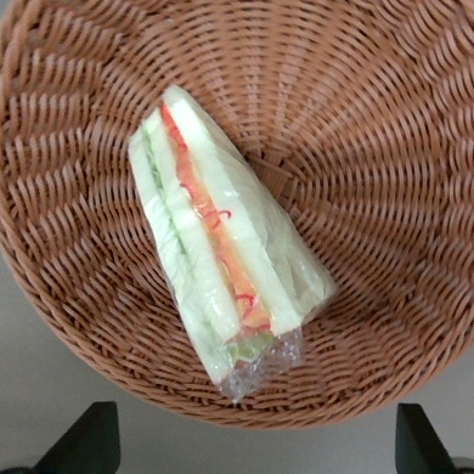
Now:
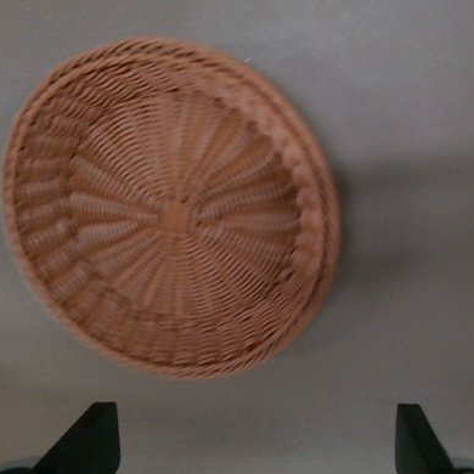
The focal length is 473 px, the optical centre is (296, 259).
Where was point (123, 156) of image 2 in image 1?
[195, 76]
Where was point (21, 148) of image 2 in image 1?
[31, 27]
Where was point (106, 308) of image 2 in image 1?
[118, 306]
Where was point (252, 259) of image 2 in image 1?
[356, 264]
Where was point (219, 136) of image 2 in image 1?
[355, 72]
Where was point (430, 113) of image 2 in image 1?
out of view
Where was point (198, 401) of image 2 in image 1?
[222, 445]
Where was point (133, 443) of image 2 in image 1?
out of view
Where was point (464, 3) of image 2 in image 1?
out of view
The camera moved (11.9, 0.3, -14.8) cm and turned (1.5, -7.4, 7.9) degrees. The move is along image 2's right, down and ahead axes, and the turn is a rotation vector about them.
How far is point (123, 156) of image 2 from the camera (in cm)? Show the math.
In image 1: (195, 76)
Lens distortion: small
Corrected for the turn = (195, 76) rotated by (-1.5, 7.4, -7.9) degrees = (236, 105)
Parallax in x = 236 - 123 = 113 px
Pixels from centre = 236 - 296 = -60 px
Depth = (focal length * move right - pixels from centre * move ahead) / parallax = (473 * 11.9 - (-60) * (-14.8)) / 113 = (5628.7 - 888) / 113 = 4740.7 / 113 = 42.0 cm
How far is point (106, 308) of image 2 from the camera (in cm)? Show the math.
In image 1: (118, 306)
Lens distortion: small
Corrected for the turn = (118, 306) rotated by (-1.5, 7.4, -7.9) degrees = (193, 336)
Parallax in x = 193 - 106 = 87 px
Pixels from centre = 193 - 296 = -103 px
Depth = (focal length * move right - pixels from centre * move ahead) / parallax = (473 * 11.9 - (-103) * (-14.8)) / 87 = (5628.7 - 1524.4) / 87 = 4104.3 / 87 = 47.2 cm
